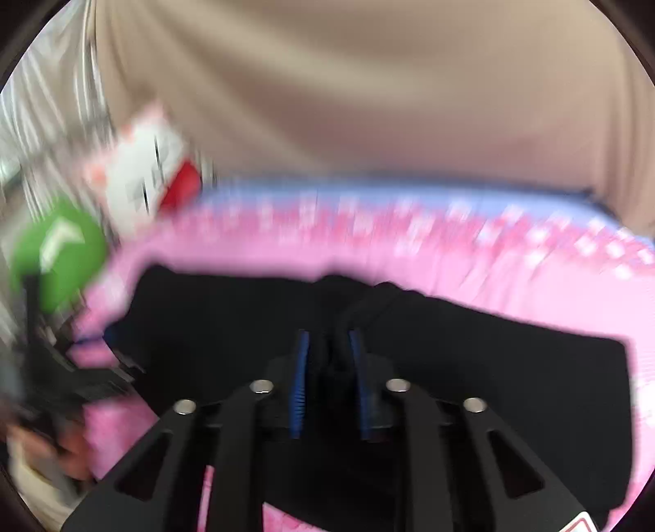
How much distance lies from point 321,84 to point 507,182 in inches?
14.50

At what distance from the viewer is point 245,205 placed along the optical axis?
1.853 feet

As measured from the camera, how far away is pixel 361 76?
28.3 centimetres

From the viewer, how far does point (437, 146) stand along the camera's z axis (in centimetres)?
34.1

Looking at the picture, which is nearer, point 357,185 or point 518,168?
point 518,168

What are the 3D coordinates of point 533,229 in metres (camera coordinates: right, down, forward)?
(0.327, -0.076, 0.308)

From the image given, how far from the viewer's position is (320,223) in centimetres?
43.1

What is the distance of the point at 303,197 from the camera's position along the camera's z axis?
52.4 centimetres

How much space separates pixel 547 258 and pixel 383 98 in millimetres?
332

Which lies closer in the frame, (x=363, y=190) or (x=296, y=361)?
(x=296, y=361)

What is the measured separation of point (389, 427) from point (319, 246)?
330mm

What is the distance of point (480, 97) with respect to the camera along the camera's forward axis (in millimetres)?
241

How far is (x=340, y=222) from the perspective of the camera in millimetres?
420

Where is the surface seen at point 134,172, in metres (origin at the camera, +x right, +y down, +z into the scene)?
(-0.535, -0.287, 0.500)

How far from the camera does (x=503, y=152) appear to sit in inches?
11.75

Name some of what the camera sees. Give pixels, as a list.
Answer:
- black pants (491, 368)

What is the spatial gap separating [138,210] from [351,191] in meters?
0.577

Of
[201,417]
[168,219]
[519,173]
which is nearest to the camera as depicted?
[201,417]
